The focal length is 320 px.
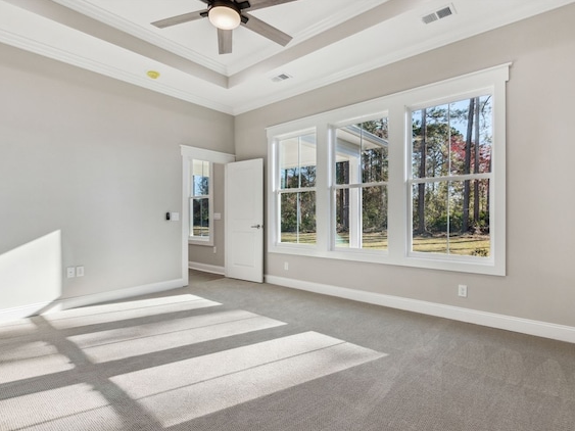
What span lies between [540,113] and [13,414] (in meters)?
4.43

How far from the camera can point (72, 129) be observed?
3922mm

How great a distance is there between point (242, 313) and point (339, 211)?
1.89 m

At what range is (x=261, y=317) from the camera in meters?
3.49

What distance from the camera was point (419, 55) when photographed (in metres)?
3.58

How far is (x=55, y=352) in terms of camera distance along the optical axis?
8.69 ft

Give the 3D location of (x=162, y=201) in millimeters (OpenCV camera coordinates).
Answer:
(-1829, -203, 4790)

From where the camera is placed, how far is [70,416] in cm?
181

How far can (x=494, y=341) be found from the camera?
2.73m

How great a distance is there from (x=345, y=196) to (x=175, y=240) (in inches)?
104

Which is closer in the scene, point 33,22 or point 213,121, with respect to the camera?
point 33,22

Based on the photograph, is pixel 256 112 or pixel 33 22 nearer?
pixel 33 22

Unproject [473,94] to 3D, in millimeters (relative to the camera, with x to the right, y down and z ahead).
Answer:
(1941, -1262, 3293)

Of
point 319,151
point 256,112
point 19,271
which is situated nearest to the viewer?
point 19,271

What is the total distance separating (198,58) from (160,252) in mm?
2766

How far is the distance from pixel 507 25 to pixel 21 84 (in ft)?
16.5

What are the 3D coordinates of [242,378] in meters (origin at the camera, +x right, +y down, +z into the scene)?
(-0.30, 1.10, 2.19)

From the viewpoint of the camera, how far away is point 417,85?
11.9ft

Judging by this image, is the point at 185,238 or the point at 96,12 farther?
the point at 185,238

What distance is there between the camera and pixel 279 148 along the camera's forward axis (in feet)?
17.2

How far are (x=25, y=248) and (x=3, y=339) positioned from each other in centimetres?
101

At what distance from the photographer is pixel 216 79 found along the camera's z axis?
466 cm

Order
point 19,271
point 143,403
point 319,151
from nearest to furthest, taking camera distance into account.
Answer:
point 143,403 → point 19,271 → point 319,151
